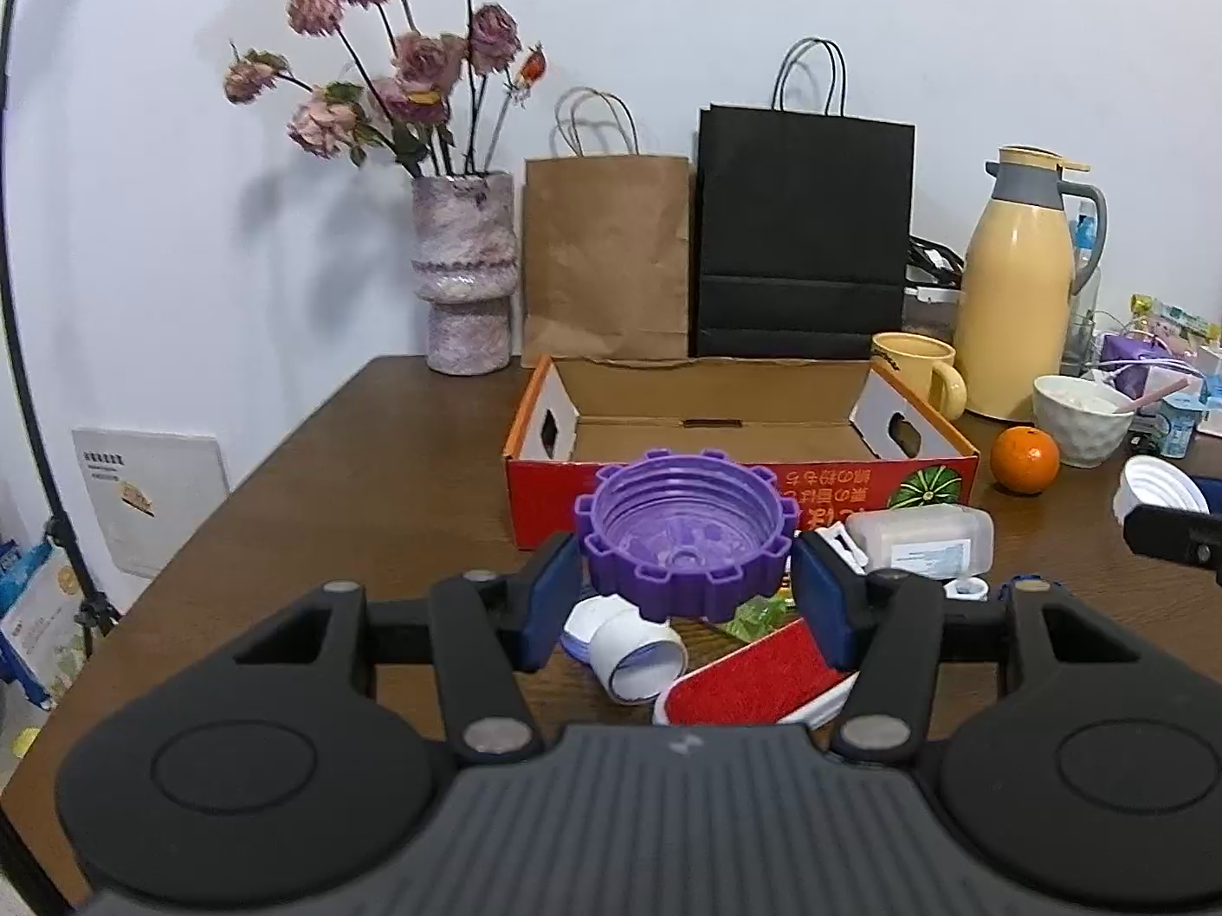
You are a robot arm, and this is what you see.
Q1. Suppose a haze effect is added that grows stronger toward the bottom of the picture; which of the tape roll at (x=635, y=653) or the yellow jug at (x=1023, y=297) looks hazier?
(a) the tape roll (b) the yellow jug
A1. (a) the tape roll

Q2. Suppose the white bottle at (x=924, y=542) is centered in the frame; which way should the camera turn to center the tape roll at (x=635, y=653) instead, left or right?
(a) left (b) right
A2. (a) left

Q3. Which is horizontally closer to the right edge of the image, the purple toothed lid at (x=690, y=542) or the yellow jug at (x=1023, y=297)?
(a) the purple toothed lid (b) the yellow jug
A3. (b) the yellow jug

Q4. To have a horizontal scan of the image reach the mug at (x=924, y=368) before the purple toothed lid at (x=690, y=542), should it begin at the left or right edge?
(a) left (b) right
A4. (b) right

